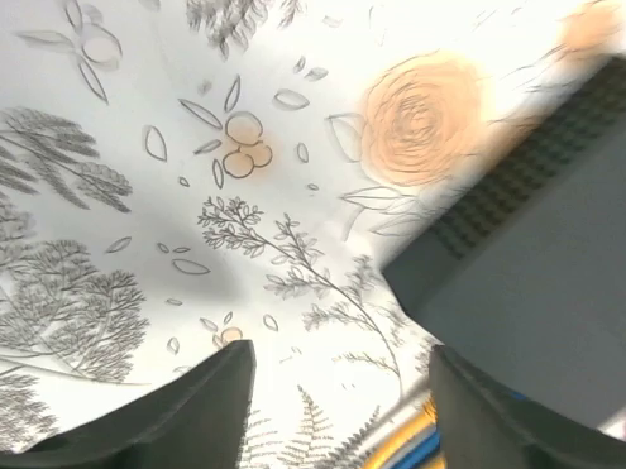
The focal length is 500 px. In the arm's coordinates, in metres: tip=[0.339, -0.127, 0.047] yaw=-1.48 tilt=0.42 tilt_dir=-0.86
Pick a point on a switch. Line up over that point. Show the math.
Switch: pixel (582, 267)
Going straight down, the gripper lands at: (310, 298)
Offset right in the image ≈ 0.087 m
Offset up in the image ≈ 0.012 m
Image right, in the arm's axes = (cos(yaw), sin(yaw)) = (cos(-1.48), sin(-1.48)) = (0.091, -0.996)
Image up, in the arm's axes = (-sin(yaw), cos(yaw)) = (0.996, 0.091)
Move = offset right × image right + offset up × image up = 0.087 × (0.091, -0.996) + 0.012 × (0.996, 0.091) = (0.020, -0.086) m
Goal = tip + move = (0.339, -0.127) + (0.020, -0.086) = (0.359, -0.213) m
Length of the move = √(0.020² + (-0.086)²) = 0.088 m
Lined up to begin with (within 0.02 m)? 0.088 ≥ 0.02, so no
